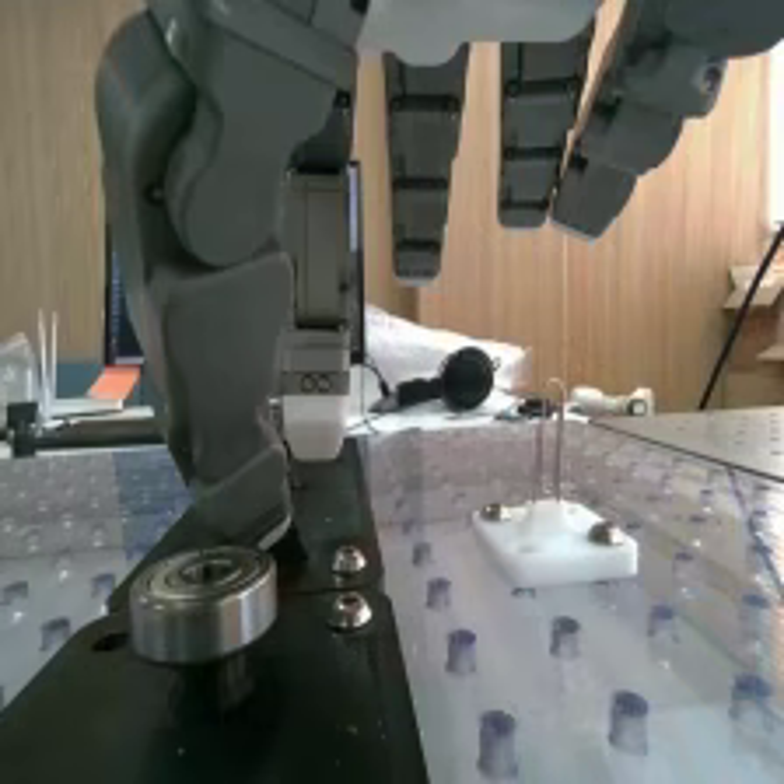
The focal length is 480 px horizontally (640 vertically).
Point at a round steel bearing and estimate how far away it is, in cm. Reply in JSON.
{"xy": [204, 603], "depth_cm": 7.5}
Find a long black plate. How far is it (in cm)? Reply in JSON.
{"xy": [334, 719], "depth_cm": 7.5}
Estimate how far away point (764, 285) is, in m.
2.646
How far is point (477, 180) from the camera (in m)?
2.573
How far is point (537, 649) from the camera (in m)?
0.106
